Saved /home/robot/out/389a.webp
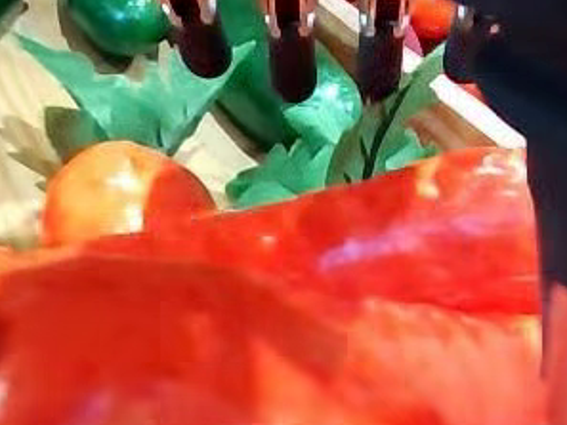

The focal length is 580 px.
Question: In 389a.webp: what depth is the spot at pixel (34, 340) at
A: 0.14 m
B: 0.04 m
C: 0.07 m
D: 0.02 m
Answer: C

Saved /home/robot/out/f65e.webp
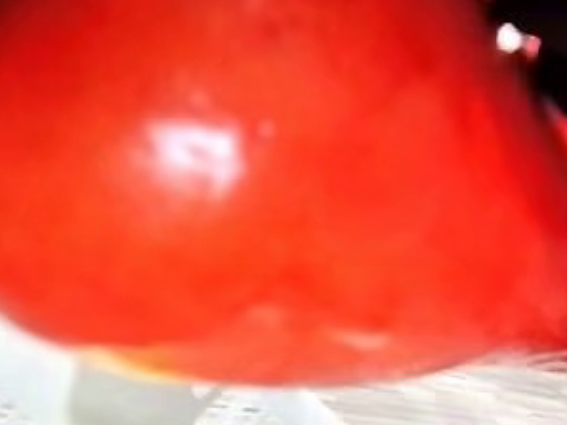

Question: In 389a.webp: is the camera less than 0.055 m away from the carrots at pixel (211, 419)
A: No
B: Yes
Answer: A

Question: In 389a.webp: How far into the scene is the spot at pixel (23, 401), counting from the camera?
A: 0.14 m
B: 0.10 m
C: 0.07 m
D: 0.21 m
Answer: C

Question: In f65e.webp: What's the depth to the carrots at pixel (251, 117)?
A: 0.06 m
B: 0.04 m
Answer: A

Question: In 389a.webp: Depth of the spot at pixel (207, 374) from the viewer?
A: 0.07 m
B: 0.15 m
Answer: A

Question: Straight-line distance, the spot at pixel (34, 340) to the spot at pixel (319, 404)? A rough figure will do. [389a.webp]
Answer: 0.04 m

